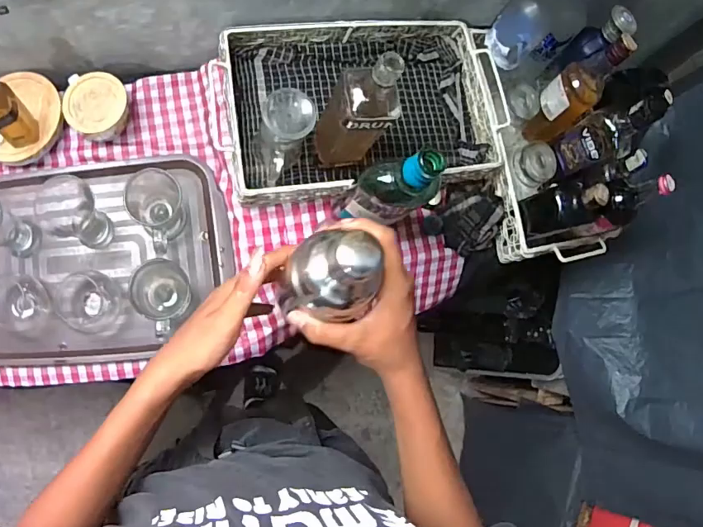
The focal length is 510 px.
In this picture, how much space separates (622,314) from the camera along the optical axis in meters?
0.883

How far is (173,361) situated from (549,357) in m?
0.880

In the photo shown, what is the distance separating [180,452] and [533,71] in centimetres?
82.0

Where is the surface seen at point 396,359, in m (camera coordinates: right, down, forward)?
(0.040, 0.081, 0.428)

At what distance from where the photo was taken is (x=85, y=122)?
645mm

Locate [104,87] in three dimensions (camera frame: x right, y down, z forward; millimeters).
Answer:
(-362, -258, 657)

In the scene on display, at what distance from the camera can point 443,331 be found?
1.364 m

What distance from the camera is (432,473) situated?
429 millimetres

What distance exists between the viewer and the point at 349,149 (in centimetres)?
71.0

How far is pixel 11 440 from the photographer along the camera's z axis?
1.195 metres

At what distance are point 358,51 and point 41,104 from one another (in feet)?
1.696

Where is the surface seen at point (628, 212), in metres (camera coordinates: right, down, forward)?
(0.419, -0.053, 0.675)

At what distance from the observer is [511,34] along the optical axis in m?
0.721

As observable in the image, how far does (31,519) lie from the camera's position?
337mm

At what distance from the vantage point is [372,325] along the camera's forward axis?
0.413m

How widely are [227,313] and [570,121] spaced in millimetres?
679
